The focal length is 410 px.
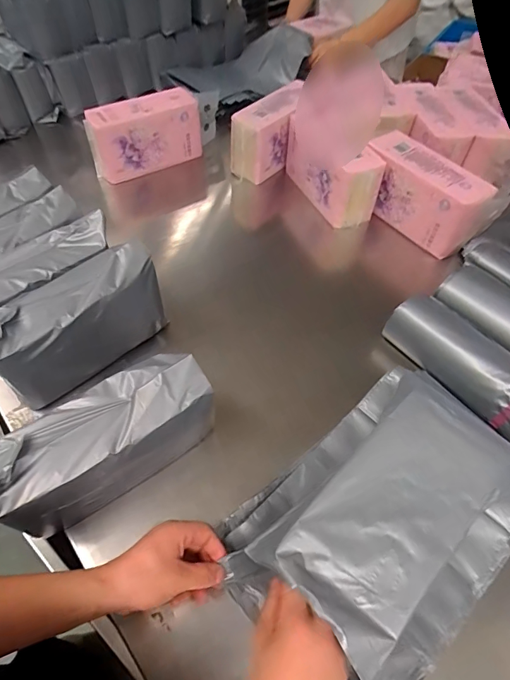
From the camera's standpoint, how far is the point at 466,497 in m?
0.441

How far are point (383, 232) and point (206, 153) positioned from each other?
0.460 metres

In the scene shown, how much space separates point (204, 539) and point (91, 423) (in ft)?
0.584

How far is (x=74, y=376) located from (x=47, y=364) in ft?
0.205

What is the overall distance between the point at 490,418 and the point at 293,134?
0.717 m

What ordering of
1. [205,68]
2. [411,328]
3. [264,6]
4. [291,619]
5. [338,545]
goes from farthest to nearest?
[264,6] > [205,68] > [411,328] > [338,545] > [291,619]

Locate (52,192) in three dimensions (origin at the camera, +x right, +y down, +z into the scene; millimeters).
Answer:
(-322, -234, 637)

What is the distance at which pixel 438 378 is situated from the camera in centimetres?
62.3

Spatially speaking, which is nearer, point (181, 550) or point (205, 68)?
point (181, 550)

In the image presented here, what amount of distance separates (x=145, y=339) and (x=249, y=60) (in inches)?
47.35

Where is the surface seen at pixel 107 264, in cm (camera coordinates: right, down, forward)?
(-20.9, -10.6, 56.7)

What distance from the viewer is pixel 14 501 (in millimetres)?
397

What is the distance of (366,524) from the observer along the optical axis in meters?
0.414

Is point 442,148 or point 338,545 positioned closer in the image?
point 338,545

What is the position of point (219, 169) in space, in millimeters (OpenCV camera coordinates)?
(-89, -424, 1016)

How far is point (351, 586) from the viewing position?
387 millimetres

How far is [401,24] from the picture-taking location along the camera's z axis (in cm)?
143.7

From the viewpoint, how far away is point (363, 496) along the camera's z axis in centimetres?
42.9

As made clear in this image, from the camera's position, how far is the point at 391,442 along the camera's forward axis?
1.530 ft

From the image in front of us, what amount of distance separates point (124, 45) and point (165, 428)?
3.620 ft

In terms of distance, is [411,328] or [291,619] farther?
[411,328]

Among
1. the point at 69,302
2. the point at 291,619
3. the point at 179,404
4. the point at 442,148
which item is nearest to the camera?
the point at 291,619

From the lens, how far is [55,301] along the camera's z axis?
0.539 m
